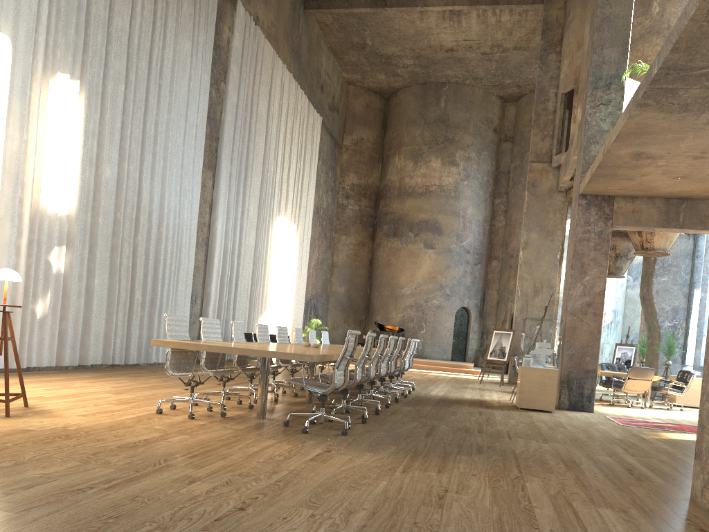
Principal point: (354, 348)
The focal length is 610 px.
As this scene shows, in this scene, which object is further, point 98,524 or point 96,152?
point 96,152

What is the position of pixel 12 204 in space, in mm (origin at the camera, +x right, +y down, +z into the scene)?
(-4634, -1943, 8236)

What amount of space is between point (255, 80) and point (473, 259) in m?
12.5

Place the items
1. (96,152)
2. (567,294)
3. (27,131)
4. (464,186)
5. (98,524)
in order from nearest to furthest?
(98,524) → (27,131) → (96,152) → (567,294) → (464,186)

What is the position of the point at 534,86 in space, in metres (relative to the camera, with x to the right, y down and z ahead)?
(7.21, -10.44, 24.31)

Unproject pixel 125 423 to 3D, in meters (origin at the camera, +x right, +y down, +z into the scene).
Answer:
(-2.04, 0.67, 5.43)

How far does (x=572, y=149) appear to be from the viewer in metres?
14.8

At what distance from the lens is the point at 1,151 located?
7.98 metres

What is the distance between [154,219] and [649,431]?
9.31m

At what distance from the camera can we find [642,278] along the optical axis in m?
17.7

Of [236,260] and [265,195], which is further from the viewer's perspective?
[265,195]

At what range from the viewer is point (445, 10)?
19325 mm

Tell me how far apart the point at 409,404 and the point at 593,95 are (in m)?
6.52

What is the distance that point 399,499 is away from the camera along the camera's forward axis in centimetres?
368

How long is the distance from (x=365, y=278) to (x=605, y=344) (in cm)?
1023

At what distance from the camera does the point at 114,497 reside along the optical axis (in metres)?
3.21

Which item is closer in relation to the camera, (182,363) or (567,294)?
(182,363)

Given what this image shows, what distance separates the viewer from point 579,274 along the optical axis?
10843 mm

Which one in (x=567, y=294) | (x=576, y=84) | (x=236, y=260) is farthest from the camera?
(x=576, y=84)

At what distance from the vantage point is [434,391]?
1253 centimetres

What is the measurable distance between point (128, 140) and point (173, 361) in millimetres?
6132

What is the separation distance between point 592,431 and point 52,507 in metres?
6.89

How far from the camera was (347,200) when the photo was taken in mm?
25917
